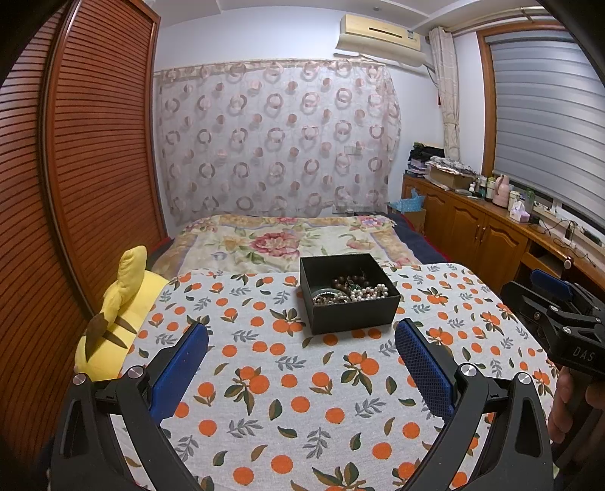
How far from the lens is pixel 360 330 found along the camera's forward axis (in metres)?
0.326

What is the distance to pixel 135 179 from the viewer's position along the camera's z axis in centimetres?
86.1

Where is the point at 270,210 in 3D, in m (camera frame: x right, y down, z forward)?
(-0.306, -0.447, 2.212)

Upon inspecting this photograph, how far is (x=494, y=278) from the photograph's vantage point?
1125 millimetres

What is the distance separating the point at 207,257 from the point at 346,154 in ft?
5.383

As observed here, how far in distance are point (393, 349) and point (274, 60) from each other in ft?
7.524

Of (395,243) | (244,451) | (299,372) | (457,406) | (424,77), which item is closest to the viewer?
(457,406)

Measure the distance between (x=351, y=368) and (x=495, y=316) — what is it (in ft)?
1.035

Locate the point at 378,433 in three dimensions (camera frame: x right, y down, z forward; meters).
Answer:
(0.081, 0.188, 0.186)

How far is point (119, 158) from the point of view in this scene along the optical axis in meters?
0.704

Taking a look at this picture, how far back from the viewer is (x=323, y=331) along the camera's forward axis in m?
0.316

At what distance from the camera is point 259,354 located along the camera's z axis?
0.938 feet

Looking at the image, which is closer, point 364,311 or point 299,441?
point 299,441

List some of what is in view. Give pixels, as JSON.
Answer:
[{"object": "open black box", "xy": [349, 298]}]

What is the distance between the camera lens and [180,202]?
6.661 ft

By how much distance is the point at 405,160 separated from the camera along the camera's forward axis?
6.925 ft

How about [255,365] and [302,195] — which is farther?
[302,195]

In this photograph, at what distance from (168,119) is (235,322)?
2203mm
